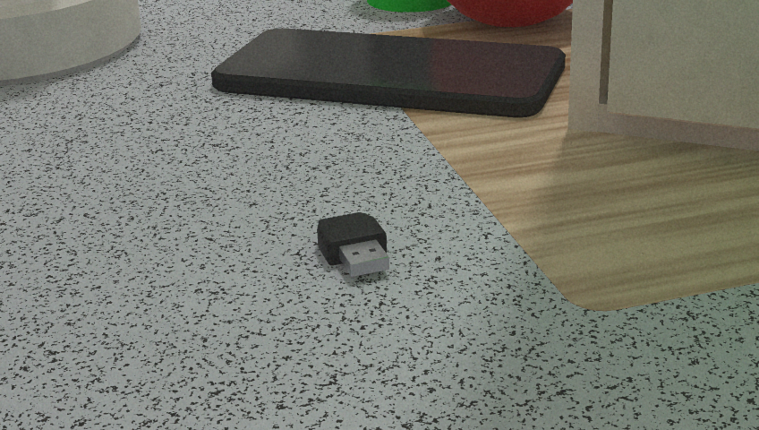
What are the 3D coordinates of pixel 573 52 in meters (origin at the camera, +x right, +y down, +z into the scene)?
(0.072, -0.060, 0.424)

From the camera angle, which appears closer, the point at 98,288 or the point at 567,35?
the point at 98,288

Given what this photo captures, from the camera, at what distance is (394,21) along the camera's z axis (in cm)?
57.1

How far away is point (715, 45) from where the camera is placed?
1.282 feet

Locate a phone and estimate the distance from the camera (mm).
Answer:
[395,72], 478 mm

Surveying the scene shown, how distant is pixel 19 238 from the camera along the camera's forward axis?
37.2cm

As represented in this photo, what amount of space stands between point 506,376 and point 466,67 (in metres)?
0.213

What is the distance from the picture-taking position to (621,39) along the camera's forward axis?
0.403 metres

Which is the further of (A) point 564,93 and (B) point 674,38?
(A) point 564,93

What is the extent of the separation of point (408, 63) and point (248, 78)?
2.67 inches

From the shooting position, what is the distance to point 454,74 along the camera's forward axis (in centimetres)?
47.2

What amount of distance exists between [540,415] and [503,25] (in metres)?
0.300

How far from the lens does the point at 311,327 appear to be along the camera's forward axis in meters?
0.318

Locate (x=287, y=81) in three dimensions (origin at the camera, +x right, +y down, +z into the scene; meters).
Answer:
(-0.038, -0.055, 0.474)

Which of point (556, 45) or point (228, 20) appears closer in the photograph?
point (556, 45)

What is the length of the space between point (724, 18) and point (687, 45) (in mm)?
15

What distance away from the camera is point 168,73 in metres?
0.513

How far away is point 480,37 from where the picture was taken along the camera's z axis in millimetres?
542
